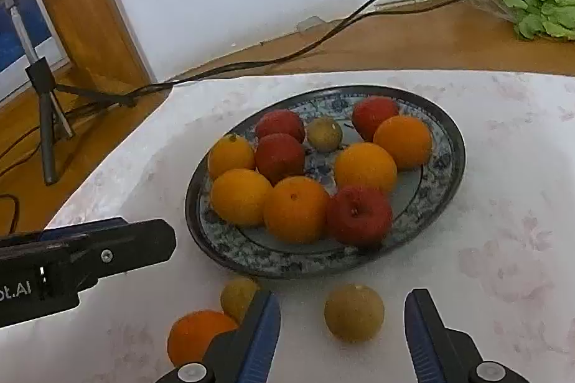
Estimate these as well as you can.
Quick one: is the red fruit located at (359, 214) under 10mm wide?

No

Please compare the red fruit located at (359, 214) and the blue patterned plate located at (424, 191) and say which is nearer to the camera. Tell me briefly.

Going with the red fruit.

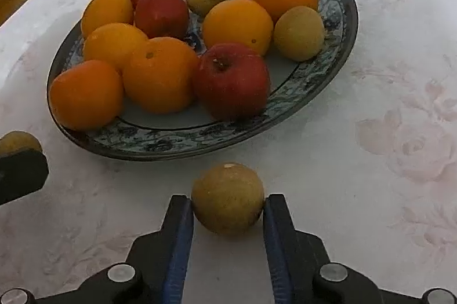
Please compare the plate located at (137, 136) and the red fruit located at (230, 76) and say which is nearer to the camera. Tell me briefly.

Going with the red fruit.

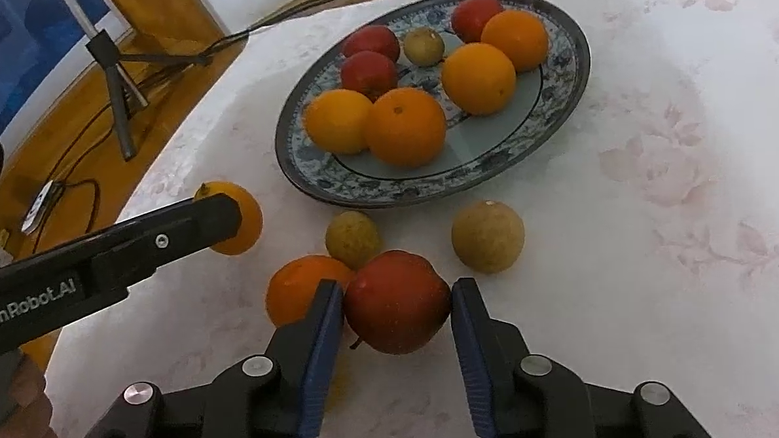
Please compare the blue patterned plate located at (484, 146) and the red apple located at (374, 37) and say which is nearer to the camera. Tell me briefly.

Going with the blue patterned plate.

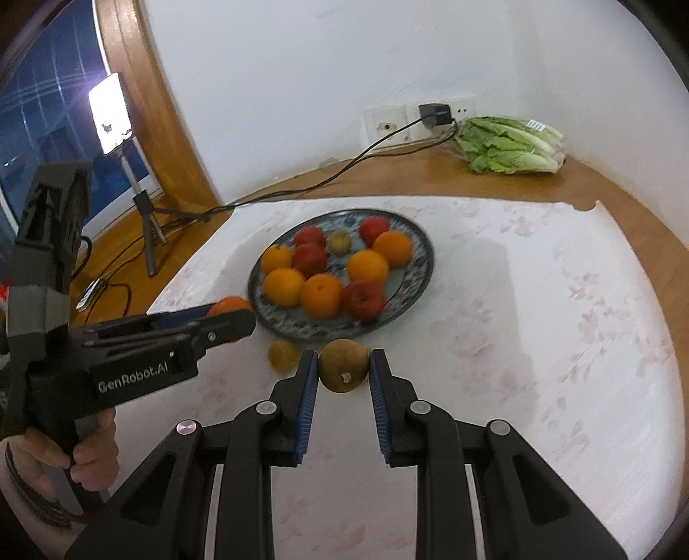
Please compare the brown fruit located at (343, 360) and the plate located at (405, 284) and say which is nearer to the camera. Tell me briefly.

Going with the brown fruit.

